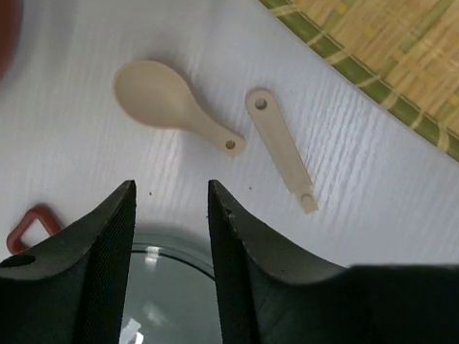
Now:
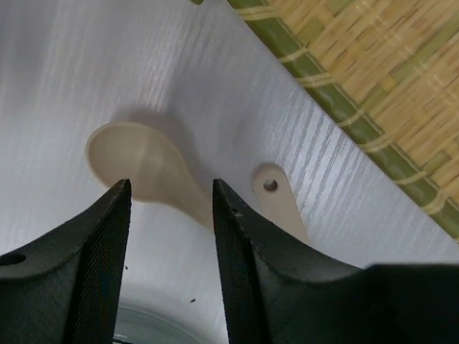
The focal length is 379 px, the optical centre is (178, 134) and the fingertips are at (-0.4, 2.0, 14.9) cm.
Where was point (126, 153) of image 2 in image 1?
[145, 87]
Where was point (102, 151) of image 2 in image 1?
[126, 86]
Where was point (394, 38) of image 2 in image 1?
out of view
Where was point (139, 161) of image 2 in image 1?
[155, 94]
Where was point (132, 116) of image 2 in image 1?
[148, 54]
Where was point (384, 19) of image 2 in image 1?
out of view
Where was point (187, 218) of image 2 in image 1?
[199, 139]
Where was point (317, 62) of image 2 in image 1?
out of view
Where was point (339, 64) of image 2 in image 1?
out of view
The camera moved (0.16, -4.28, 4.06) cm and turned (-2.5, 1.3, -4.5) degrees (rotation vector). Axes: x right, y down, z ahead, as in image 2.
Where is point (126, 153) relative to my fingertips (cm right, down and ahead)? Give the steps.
Match in image 1: (145, 87)
Lens distortion: small
Without the rotation = (145, 87) rotated by (2.5, -1.3, 4.5) degrees = (141, 67)
Disparity in y = 67 - 153 = -86 px
Pixels from centre = 67 - 134 = -67 px
Depth = (focal length * move down - pixels from centre * move ahead) / disparity = (379 * (-4.28) - (-67) * 4.06) / (-86) = (-1622.12 - (-272.02)) / (-86) = -1350.1 / (-86) = 15.7 cm
Right of the camera = (x - centre x) * depth / focal length = (126 - 178) * 15.7 / 379 = -2.2 cm
Down from the camera = (y - centre y) * depth / focal length = (153 - 134) * 15.7 / 379 = 0.8 cm
From the fingertips = (right, down, depth) - fingertips = (-2.2, 0.8, 15.7) - (-0.4, 2.0, 14.9) = (-1.8, -1.2, 0.8) cm
Is that point where the fingertips would close? maybe
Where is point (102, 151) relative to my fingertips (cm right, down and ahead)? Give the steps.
Match in image 1: (126, 86)
Lens distortion: small
Without the rotation = (126, 86) rotated by (2.5, -1.3, 4.5) degrees = (121, 65)
Disparity in y = 65 - 151 = -86 px
Pixels from centre = 65 - 134 = -69 px
Depth = (focal length * move down - pixels from centre * move ahead) / disparity = (379 * (-4.28) - (-69) * 4.06) / (-86) = (-1622.12 - (-280.14)) / (-86) = -1341.98 / (-86) = 15.6 cm
Right of the camera = (x - centre x) * depth / focal length = (102 - 178) * 15.6 / 379 = -3.1 cm
Down from the camera = (y - centre y) * depth / focal length = (151 - 134) * 15.6 / 379 = 0.7 cm
From the fingertips = (right, down, depth) - fingertips = (-3.1, 0.7, 15.6) - (-0.4, 2.0, 14.9) = (-2.7, -1.3, 0.7) cm
Is that point where the fingertips would close? maybe
